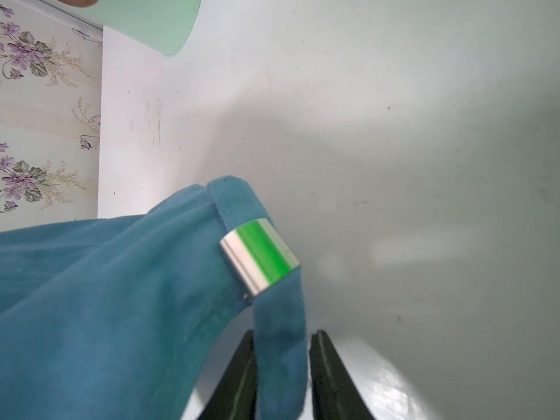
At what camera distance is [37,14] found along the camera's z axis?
0.432m

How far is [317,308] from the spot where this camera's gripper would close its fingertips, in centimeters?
2.9

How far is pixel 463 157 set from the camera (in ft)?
0.263

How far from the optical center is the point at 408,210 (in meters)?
0.091

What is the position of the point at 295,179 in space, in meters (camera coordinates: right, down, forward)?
(0.009, -0.016, 0.129)

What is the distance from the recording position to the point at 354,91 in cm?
10.7

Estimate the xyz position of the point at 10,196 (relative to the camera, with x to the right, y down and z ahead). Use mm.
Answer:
(-474, -22, 415)

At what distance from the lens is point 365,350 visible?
0.334 ft

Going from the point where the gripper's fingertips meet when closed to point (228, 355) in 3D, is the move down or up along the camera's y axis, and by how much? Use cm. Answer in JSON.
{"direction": "down", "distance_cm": 4.6}

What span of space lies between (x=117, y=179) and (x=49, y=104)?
24.3 centimetres

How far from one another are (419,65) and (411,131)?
0.023m

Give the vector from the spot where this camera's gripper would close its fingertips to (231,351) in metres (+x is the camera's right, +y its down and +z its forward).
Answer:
(-0.034, 0.042, 0.070)

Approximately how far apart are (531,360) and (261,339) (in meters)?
0.080

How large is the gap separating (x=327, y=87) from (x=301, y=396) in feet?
0.404

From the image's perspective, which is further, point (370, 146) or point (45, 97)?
point (45, 97)

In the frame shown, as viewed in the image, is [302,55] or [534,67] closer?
[534,67]

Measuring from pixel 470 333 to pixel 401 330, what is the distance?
2.2 cm

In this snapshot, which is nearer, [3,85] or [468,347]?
[468,347]

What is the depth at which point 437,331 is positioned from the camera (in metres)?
0.085

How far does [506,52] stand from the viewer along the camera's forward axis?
0.073m

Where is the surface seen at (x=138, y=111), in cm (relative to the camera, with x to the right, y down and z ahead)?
(-18.6, -12.1, 30.9)

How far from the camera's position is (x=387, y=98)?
97 mm

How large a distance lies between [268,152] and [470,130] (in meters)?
0.096

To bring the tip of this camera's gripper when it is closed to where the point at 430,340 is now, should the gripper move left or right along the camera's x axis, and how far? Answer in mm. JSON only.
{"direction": "right", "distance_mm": 54}

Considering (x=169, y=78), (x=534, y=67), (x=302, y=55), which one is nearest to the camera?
(x=534, y=67)

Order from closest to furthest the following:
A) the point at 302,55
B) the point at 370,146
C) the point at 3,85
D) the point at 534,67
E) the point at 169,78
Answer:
1. the point at 534,67
2. the point at 370,146
3. the point at 302,55
4. the point at 169,78
5. the point at 3,85

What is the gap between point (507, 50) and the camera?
0.073 metres
